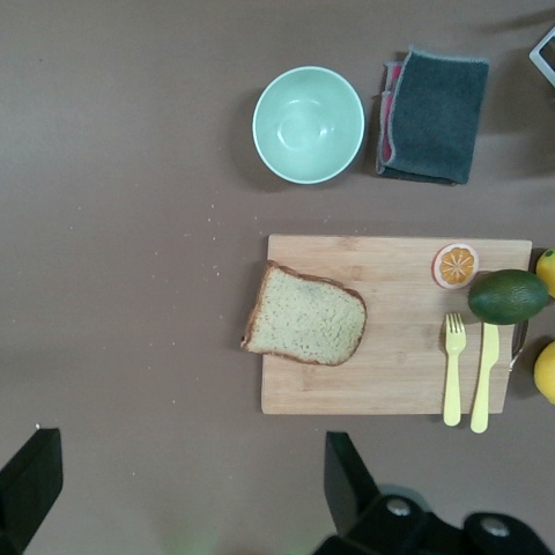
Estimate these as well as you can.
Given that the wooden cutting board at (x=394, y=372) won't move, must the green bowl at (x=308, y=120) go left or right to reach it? right
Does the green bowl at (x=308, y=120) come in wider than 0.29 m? no
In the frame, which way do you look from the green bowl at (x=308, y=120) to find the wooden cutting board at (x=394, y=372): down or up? down
